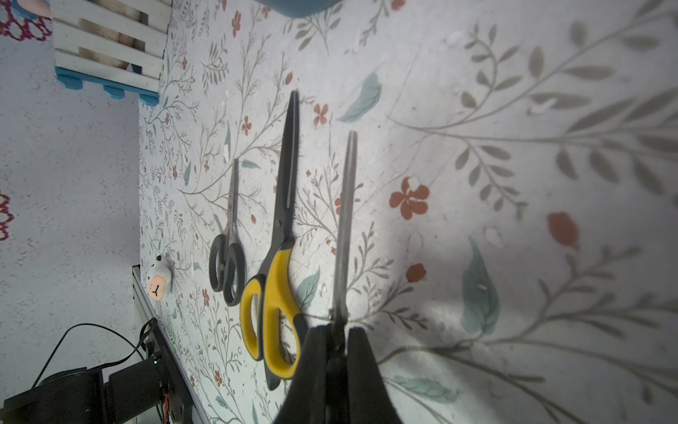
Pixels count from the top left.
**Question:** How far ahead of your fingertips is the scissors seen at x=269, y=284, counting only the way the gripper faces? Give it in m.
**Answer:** 0.053 m.

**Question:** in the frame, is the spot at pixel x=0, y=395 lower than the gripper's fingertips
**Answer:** Yes.

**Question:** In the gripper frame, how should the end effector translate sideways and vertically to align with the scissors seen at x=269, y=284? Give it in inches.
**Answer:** 1.7 in to the left / 0.9 in down.

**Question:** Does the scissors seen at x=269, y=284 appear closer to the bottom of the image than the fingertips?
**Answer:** No.

